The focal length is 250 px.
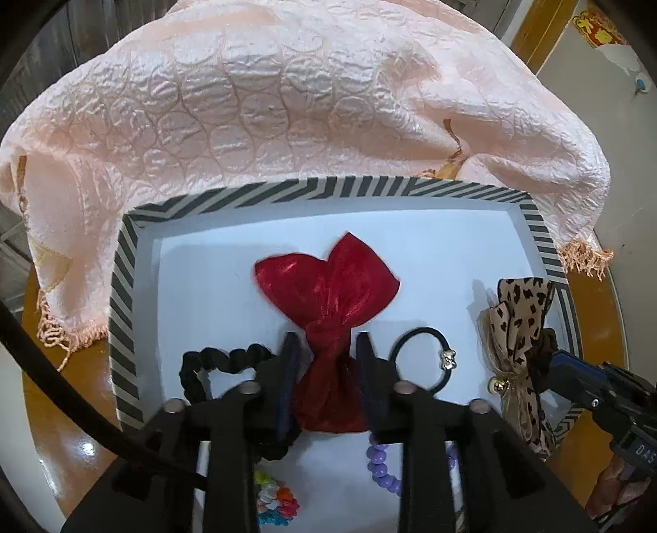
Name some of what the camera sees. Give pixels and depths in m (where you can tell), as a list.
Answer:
- charm (419, 357): 0.144 m
- purple bead bracelet (380, 463)
- pink fringed cloth (288, 102): 0.119 m
- black scrunchie (205, 365): 0.113 m
- red fabric bow (329, 283): 0.125 m
- leopard-print bow (522, 303): 0.128 m

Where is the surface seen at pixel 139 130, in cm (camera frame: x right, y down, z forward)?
(-11.8, -9.0, 10.4)

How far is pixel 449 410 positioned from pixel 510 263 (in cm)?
18.4

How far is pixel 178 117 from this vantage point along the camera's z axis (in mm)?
107

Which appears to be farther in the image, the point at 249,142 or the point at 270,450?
the point at 249,142

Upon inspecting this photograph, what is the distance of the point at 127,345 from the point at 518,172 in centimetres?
33.4

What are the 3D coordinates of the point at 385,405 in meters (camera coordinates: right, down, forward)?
(0.018, 0.041, 0.071)

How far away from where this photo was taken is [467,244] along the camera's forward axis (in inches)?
7.15

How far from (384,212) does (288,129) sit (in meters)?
0.088

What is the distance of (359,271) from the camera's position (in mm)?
130

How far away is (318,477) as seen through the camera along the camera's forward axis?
10.9cm

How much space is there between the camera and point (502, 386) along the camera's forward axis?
137 mm

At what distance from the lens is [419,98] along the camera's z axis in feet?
0.517

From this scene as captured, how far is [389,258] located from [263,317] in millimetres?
88

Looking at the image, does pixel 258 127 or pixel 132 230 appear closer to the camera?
pixel 132 230

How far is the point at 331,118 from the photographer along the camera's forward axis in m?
0.136

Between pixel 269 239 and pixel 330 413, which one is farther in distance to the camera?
pixel 269 239

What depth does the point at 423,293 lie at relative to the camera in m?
0.159
